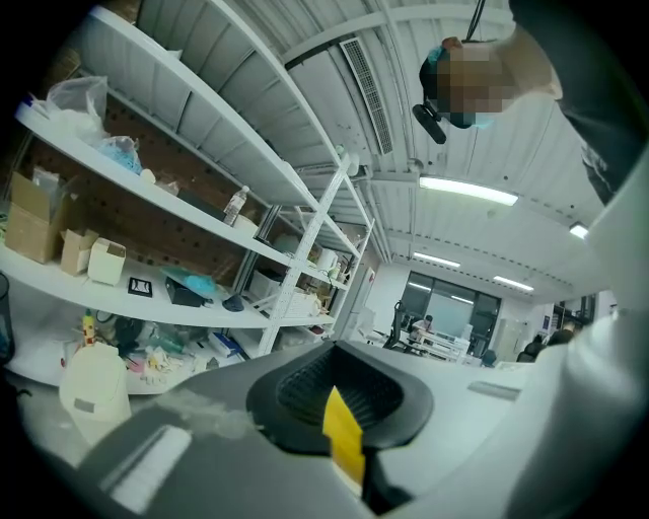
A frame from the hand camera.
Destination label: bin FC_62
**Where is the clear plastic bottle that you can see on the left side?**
The clear plastic bottle is on a shelf of the rack.

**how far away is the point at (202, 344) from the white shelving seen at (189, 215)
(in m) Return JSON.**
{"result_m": 0.93}

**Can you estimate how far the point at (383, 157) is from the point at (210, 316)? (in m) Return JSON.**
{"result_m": 2.57}

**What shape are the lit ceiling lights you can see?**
Long and narrow rectangles

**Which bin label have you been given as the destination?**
The destination label is bin FC_62.

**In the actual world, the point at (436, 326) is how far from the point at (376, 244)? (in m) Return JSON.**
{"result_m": 3.39}

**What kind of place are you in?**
An indoor workshop or office

